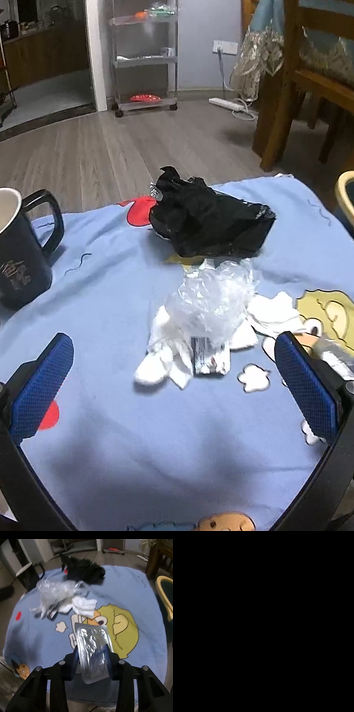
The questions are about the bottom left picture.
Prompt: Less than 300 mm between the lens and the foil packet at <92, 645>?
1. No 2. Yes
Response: 2

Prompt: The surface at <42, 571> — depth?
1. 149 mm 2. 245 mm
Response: 2

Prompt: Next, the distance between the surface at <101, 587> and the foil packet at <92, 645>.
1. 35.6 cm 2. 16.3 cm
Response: 2

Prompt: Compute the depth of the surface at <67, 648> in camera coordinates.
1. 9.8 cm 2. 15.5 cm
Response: 2

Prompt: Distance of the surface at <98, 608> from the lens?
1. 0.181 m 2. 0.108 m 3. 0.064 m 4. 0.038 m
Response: 1

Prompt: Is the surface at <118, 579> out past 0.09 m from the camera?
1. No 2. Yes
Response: 2

